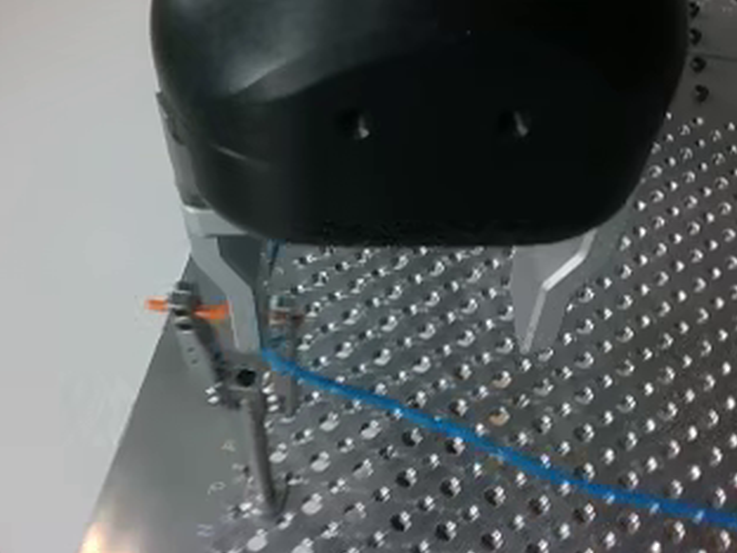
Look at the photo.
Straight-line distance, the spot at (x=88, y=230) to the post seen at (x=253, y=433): 21.8 cm.
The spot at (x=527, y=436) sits 34.2 cm from the camera.
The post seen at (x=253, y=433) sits 24.6 cm from the camera.
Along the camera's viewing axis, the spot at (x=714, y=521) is 32.5 cm out.
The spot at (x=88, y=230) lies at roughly 40.9 cm from the camera.
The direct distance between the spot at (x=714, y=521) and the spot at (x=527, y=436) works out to 8.7 cm.
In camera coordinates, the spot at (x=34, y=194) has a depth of 42.3 cm.
